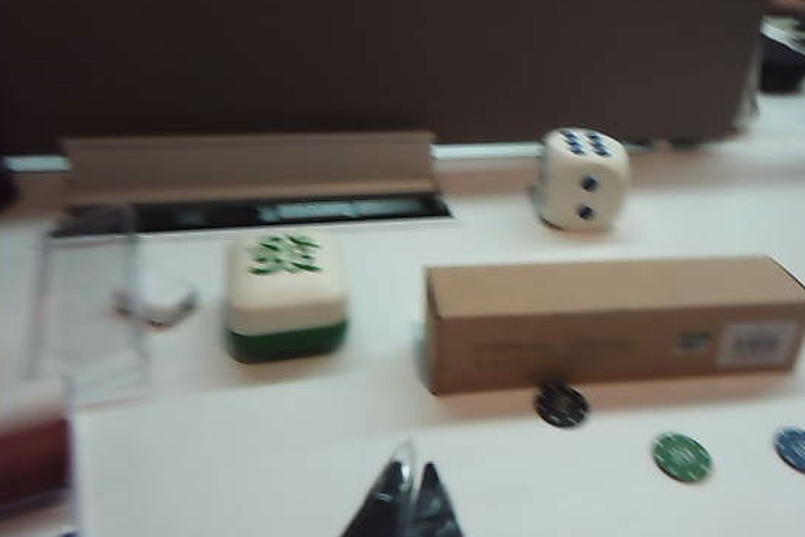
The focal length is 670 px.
The dice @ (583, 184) vs the black chip @ (559, 404): which one is larger in actual size?
The dice.
Which direction, right or left, would a robot push the blue chip @ (798, 448) to get it to the dice?
Left.
Moving the blue chip @ (798, 448) toward the box @ (507, 325): is that a move to the left or to the right in this view?
Left.
If the blue chip @ (798, 448) had to go to where the black chip @ (559, 404) is, what would the move be in the camera's left/right, up/down and forward/back directions? [inches]
6.4 in to the left / 1.0 in up / 0.6 in forward.
With respect to the picture, does the blue chip @ (798, 448) head down or up to reach the dice?
Up.
